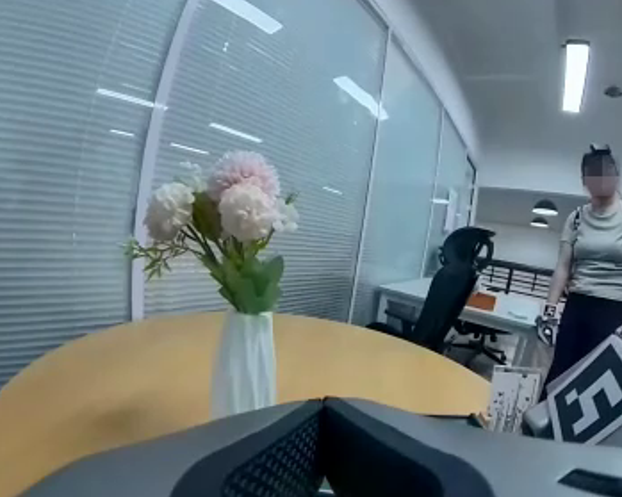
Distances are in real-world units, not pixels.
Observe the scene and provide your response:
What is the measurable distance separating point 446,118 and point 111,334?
3.136m

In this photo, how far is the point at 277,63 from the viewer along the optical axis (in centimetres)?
93.6

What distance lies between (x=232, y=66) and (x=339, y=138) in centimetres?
62.4

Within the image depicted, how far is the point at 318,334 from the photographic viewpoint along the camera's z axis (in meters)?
0.794

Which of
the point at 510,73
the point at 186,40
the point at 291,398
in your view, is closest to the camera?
the point at 291,398

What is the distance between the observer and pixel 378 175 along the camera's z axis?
5.256ft

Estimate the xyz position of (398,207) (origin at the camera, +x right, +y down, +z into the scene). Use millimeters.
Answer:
(624, -300, 1859)

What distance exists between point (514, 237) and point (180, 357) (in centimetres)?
490.5

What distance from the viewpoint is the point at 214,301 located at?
89.6 centimetres

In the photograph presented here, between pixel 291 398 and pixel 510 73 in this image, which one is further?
pixel 510 73

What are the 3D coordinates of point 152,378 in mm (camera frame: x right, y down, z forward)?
(-299, 238, 434)

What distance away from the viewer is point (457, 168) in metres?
2.942

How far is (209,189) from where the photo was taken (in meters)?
0.222

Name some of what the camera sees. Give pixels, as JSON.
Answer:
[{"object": "person", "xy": [597, 271]}]

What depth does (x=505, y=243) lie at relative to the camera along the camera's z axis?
3.872 meters

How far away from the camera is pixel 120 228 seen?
657mm

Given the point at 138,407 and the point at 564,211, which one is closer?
the point at 138,407

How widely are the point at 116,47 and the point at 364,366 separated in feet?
3.504
